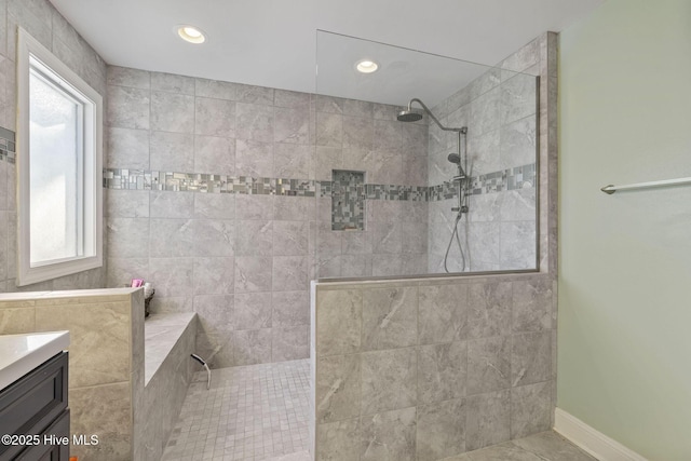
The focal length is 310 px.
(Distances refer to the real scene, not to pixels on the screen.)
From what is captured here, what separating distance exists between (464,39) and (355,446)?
2532 mm

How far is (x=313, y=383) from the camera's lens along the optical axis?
4.94 feet

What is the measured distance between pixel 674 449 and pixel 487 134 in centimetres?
180

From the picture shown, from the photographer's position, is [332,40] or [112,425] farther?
[332,40]

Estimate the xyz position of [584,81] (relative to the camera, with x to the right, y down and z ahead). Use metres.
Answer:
(1.38, -0.86, 1.78)

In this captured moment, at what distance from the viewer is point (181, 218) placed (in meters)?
2.64

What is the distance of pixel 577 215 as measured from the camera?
71.7 inches

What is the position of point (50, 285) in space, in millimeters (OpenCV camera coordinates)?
(-1750, 326, 1828)

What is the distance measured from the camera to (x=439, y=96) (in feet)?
6.15

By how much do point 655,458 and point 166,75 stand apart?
3965 millimetres

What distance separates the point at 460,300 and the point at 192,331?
213 cm

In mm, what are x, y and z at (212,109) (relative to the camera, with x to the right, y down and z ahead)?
(-1164, -1055, 2691)

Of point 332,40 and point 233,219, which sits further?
point 233,219

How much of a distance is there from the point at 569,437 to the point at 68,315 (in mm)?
2638

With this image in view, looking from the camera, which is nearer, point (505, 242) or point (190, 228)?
point (505, 242)

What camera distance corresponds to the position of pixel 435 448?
1.68m

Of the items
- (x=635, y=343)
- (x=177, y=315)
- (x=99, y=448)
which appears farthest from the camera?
(x=177, y=315)

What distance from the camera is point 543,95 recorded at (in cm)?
195

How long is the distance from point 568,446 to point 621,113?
185 cm

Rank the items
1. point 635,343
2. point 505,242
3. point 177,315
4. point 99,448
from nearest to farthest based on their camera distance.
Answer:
point 99,448 < point 635,343 < point 505,242 < point 177,315

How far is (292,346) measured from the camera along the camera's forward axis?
2.87 meters

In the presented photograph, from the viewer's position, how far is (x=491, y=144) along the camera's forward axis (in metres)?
2.00

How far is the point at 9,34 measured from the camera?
4.86ft
